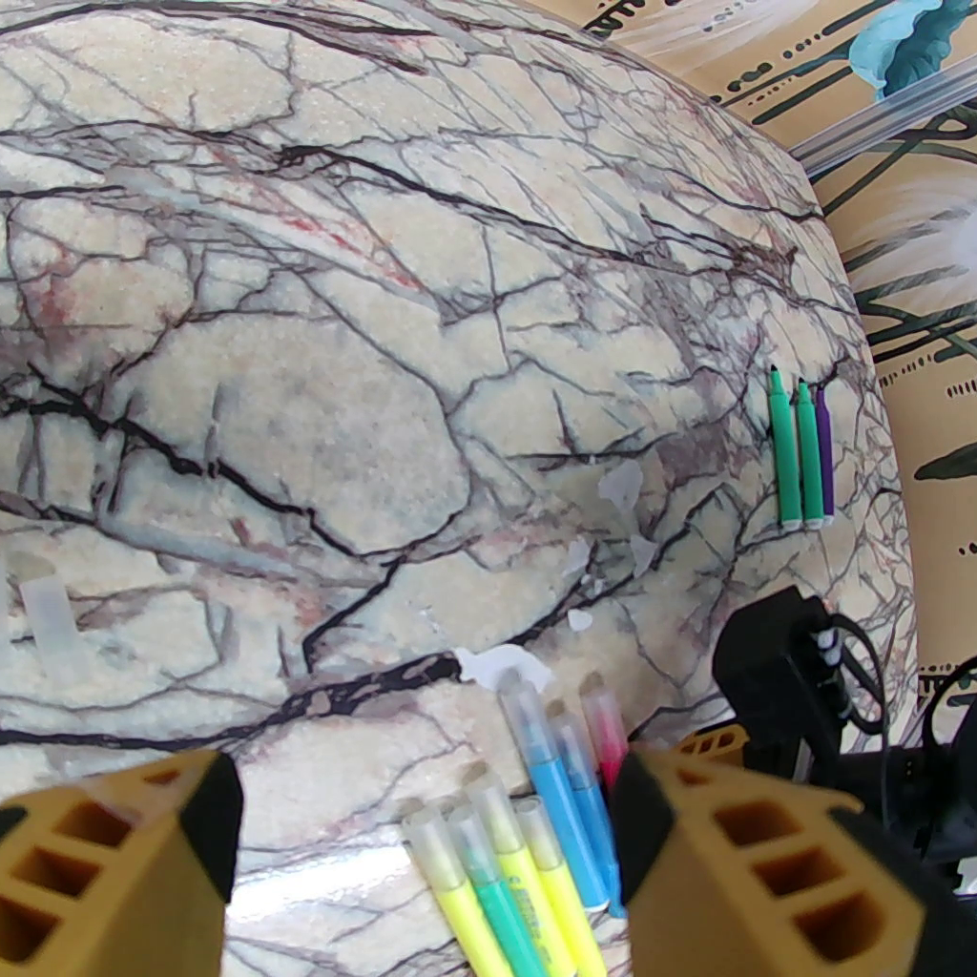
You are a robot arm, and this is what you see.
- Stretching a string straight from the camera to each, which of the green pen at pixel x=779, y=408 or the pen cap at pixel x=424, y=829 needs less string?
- the pen cap
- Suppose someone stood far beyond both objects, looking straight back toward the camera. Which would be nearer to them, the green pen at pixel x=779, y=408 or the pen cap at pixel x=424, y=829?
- the green pen
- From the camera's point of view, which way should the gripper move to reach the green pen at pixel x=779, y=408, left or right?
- right
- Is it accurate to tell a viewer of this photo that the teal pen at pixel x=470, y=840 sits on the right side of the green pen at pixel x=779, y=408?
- no
